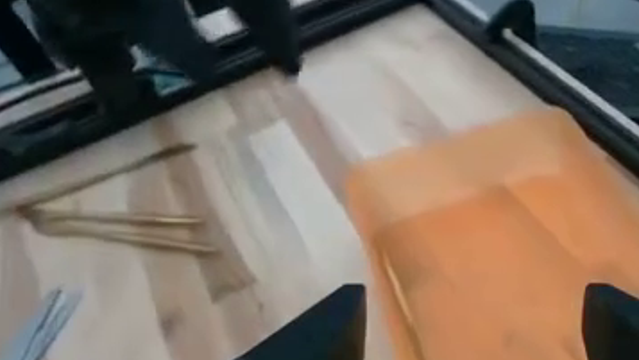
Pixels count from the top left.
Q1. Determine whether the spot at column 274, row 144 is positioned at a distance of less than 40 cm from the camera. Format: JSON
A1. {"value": false}

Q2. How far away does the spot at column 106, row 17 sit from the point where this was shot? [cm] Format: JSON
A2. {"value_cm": 25.8}

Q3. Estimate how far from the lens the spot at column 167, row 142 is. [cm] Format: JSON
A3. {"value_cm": 65.9}

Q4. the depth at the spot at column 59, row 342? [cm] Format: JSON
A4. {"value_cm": 50.0}

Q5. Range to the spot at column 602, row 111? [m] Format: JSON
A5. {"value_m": 0.497}

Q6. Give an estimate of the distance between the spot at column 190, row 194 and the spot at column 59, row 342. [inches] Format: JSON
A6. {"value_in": 6.7}

